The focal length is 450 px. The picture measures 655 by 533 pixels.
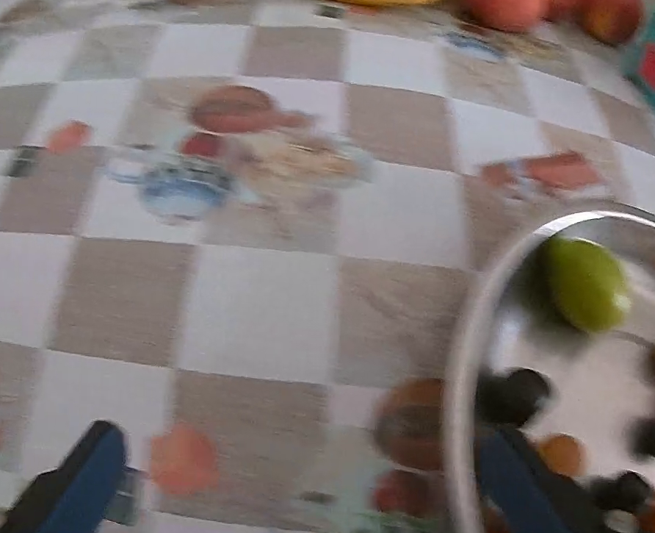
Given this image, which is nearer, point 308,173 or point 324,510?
point 324,510

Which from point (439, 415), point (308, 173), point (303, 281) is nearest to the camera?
point (439, 415)

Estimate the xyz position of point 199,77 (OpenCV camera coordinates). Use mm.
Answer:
(-81, -124, 267)

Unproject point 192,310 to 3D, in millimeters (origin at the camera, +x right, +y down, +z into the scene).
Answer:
(-61, 20, 196)

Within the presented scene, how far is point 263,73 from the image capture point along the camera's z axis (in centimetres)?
27.1

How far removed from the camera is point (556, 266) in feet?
0.636

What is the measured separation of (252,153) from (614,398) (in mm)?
234

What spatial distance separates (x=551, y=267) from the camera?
0.650ft

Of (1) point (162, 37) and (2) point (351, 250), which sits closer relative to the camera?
(2) point (351, 250)

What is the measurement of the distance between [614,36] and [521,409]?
406 millimetres

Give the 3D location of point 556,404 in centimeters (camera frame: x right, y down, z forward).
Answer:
(11.1, 6.4, 18.9)

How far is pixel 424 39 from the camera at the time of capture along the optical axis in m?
0.306

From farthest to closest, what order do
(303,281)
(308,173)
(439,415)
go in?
(308,173), (303,281), (439,415)

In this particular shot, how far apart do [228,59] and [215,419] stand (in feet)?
0.746

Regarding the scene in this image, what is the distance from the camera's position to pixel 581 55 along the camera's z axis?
0.337 meters

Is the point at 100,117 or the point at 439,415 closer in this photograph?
the point at 439,415

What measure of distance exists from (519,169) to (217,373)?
20.7 cm

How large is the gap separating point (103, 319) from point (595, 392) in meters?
0.243

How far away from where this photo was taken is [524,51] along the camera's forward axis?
319 mm

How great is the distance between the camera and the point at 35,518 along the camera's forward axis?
0.199ft

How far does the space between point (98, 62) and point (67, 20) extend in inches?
3.63

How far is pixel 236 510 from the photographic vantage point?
0.515 ft

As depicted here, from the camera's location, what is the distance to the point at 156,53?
277mm
